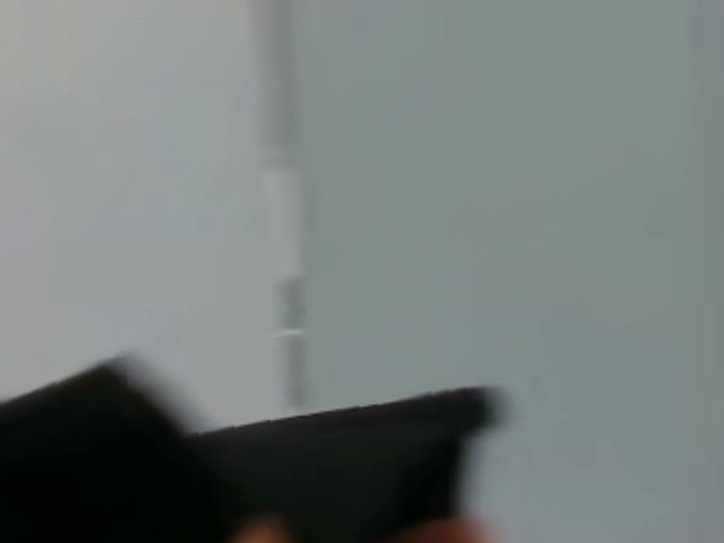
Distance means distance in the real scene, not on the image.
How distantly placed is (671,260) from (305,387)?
12.66 inches

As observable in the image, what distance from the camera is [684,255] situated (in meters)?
0.625

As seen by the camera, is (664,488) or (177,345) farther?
(177,345)

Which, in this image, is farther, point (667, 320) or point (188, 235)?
point (188, 235)

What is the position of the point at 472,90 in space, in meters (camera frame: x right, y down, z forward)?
(0.062, -0.102, 0.756)

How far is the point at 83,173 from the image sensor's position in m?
0.863

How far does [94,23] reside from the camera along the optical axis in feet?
2.878

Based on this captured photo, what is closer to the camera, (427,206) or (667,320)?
(667,320)

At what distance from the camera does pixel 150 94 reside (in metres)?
0.889

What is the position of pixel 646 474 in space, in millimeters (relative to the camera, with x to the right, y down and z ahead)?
(135, 97, 640)

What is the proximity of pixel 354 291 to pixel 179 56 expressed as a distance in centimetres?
20.1

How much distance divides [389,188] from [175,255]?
0.157 m

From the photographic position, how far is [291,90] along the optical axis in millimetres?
911

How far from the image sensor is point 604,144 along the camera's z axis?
67.0cm

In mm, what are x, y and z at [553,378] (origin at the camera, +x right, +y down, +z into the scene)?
(98, 56, 695)

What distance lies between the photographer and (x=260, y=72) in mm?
933

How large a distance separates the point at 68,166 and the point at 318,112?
0.519ft

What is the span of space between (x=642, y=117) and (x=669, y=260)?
7.3 cm

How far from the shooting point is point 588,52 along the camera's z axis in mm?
681

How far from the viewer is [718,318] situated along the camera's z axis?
607 mm

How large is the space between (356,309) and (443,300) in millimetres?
86
